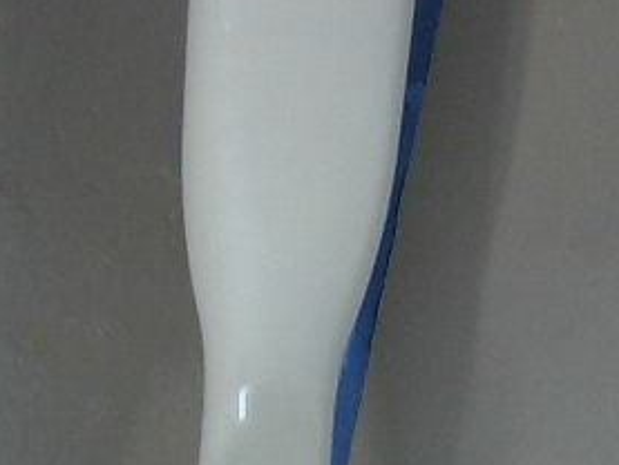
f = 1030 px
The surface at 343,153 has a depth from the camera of 18 centimetres.
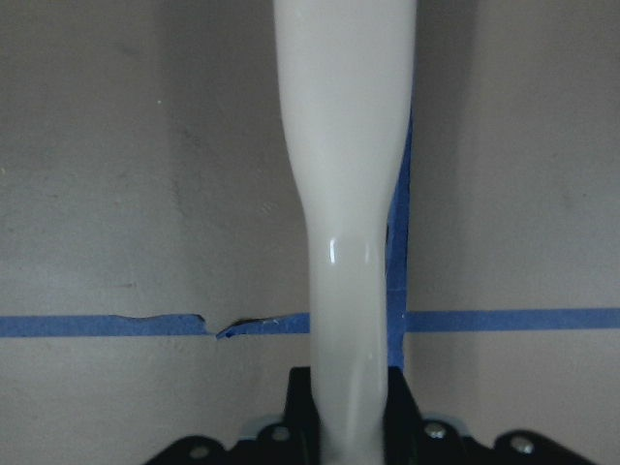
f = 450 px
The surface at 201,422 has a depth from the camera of 21 centimetres.
